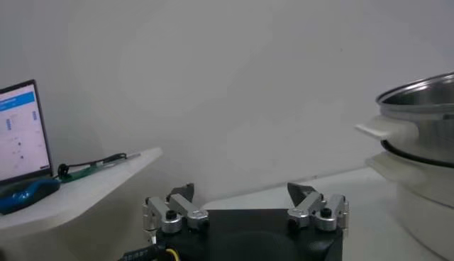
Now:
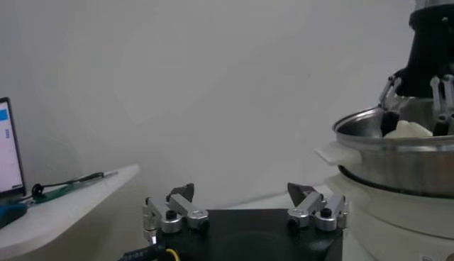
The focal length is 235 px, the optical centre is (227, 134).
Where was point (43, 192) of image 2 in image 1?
[68, 172]
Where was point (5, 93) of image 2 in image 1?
[31, 76]
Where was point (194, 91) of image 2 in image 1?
[217, 71]
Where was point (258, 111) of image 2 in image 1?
[285, 91]
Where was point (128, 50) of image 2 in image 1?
[149, 28]
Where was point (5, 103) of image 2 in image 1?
[32, 86]
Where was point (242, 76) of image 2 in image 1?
[269, 53]
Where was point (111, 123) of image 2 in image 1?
[132, 105]
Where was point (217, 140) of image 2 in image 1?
[241, 122]
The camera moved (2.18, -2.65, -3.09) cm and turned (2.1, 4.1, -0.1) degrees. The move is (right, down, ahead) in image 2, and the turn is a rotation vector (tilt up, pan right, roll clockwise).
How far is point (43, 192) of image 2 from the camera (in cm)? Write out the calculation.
Same point in image 1: (68, 172)
Lens distortion: small
Corrected for the turn = (68, 172) rotated by (-2.1, -4.1, 0.1) degrees = (41, 183)
Shift in y = 183 − 192 = -9 px, too small to triangulate
Estimated depth ≈ 53.4 cm
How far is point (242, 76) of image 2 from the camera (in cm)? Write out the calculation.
Same point in image 1: (269, 53)
Lens distortion: small
Corrected for the turn = (269, 53) rotated by (-2.1, -4.1, 0.1) degrees = (252, 63)
Shift in y = 63 − 76 = -13 px
Pixels from centre = 63 − 134 = -71 px
Depth = (focal length × move down − pixels from centre × move ahead) ÷ shift = (235 × (-2.65) − (-71) × (-3.09)) ÷ (-13) = (-622.75 − 219.39) ÷ (-13) = -842.14 ÷ (-13) = 64.8 cm
